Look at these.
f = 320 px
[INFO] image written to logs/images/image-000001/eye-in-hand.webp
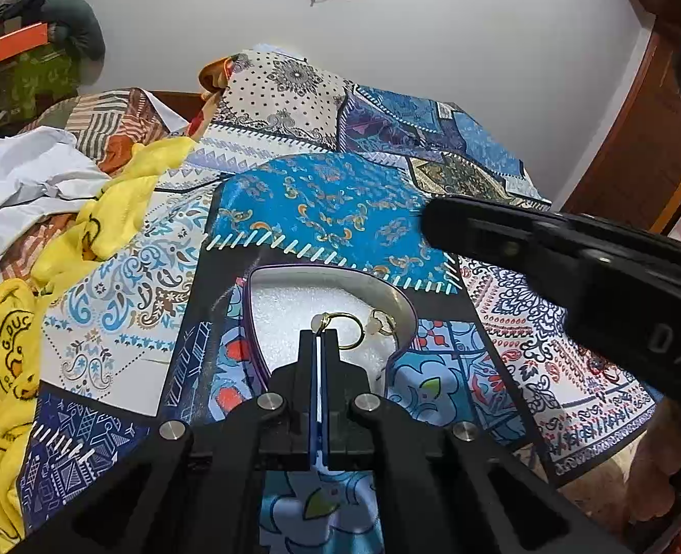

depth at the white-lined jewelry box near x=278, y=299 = 172mm
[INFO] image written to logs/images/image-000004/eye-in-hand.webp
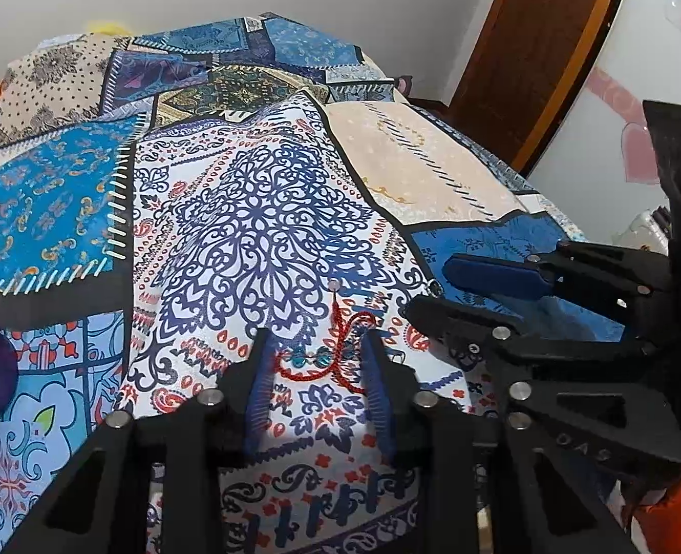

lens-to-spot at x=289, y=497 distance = 82mm
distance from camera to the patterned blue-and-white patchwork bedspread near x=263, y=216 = 146mm
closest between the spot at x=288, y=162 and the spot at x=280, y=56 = the spot at x=288, y=162
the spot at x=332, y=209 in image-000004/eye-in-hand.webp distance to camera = 175mm
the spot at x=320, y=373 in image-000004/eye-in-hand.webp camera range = 116mm
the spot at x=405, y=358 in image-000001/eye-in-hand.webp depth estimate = 202mm
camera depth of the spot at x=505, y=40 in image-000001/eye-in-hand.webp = 1078mm
